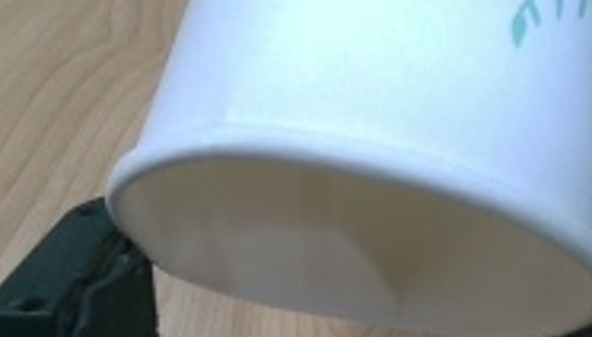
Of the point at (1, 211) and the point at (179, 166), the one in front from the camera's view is the point at (179, 166).
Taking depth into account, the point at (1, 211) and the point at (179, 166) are 0.178 m apart.
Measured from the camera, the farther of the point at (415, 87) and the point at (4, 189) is the point at (4, 189).
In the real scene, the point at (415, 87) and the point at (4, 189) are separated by 0.201 m, point to point.
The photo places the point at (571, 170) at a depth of 0.075 m.
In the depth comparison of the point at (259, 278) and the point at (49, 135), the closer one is the point at (259, 278).
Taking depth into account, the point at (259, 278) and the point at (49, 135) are 0.193 m apart.
